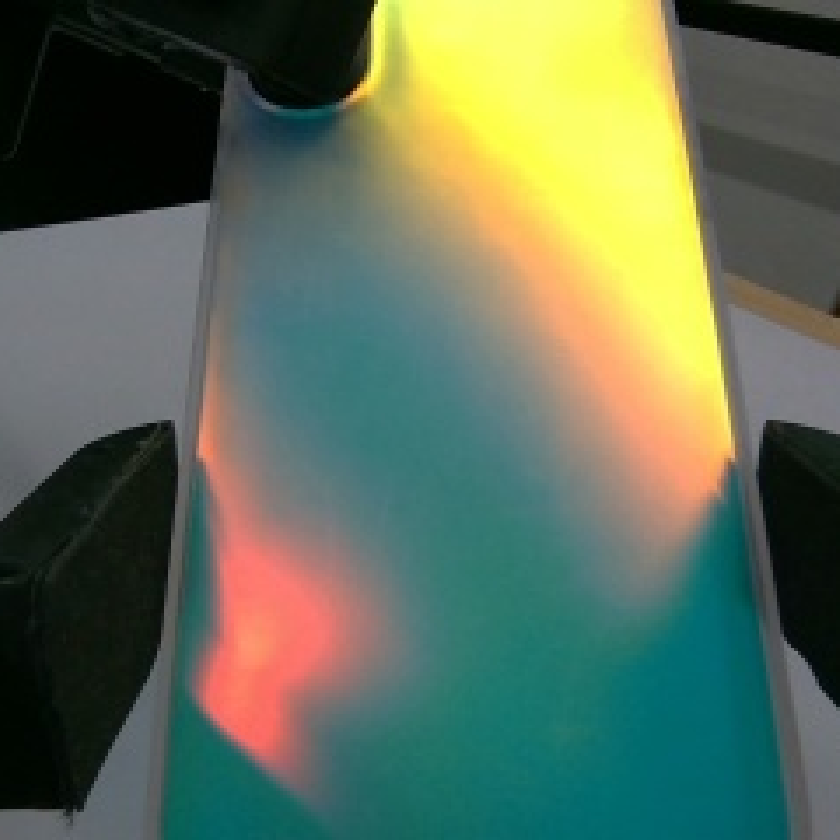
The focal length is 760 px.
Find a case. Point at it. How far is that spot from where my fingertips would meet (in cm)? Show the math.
Where the fingertips would meet: at (461, 463), depth ≈ 11.2 cm
Case: at (449, 526), depth ≈ 8.4 cm
Ahead = object depth - fingertip depth = 8.4 - 11.2 = -2.8 cm
Right of the fingertips ≈ -0.3 cm
Down from the fingertips ≈ 0.5 cm
Distance = √(ahead² + right² + down²) = √((-2.8)² + (-0.3)² + 0.5²) = 2.9 cm
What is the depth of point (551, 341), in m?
0.093
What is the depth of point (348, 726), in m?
0.076
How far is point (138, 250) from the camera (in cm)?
41.7
